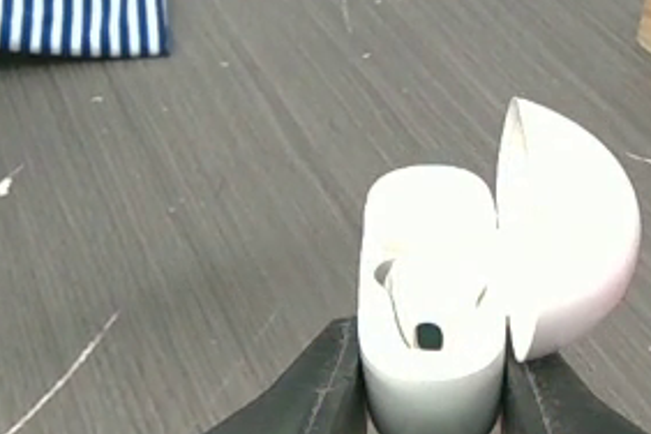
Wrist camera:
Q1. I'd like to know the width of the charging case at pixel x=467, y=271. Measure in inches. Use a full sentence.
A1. For the charging case at pixel x=467, y=271, the width is 1.9 in.

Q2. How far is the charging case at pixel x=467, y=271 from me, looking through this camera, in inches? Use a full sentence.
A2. In this image, the depth of the charging case at pixel x=467, y=271 is roughly 5.1 in.

